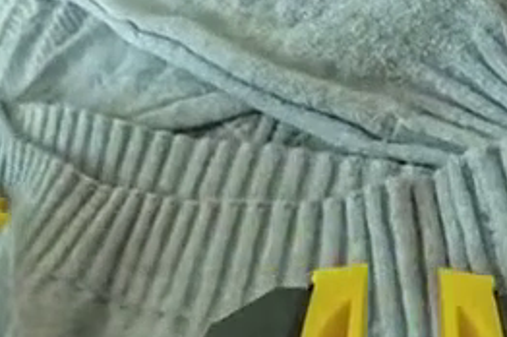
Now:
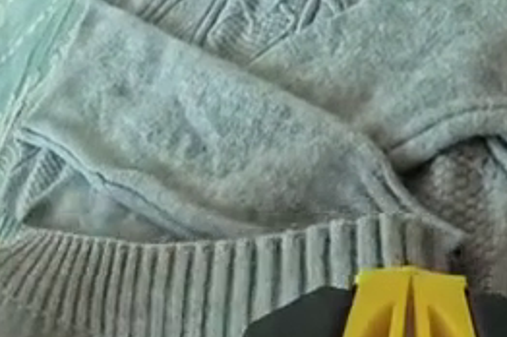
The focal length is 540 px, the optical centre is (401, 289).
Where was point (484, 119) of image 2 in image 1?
out of view
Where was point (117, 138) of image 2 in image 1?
out of view
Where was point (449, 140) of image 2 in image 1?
out of view
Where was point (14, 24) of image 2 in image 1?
out of view
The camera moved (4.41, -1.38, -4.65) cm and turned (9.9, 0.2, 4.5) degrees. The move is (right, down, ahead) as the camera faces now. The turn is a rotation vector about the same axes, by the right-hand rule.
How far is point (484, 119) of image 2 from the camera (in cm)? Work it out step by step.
Match in image 1: out of view, so can't triangulate
Depth ≈ 26.1 cm
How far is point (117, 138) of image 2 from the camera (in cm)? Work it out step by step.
Match in image 1: out of view, so can't triangulate
Depth ≈ 37.3 cm
